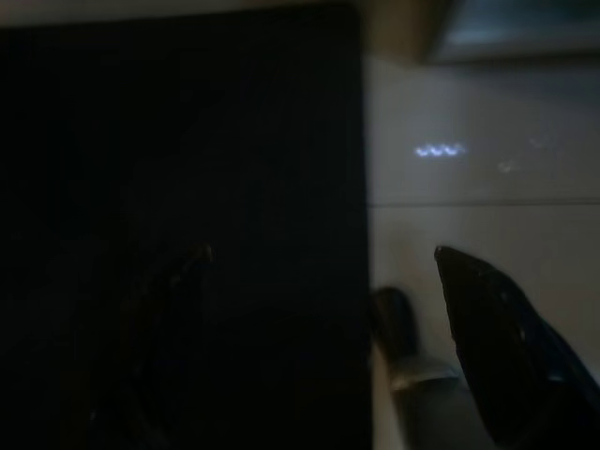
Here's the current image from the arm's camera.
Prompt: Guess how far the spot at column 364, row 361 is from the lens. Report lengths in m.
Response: 0.600 m.

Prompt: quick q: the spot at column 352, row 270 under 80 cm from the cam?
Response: Yes.

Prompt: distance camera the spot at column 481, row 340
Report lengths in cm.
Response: 8.1 cm.

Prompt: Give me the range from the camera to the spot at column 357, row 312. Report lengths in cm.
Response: 60.5 cm.

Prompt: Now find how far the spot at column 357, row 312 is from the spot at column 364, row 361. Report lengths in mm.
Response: 78 mm.

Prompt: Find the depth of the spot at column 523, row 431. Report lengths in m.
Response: 0.068 m.

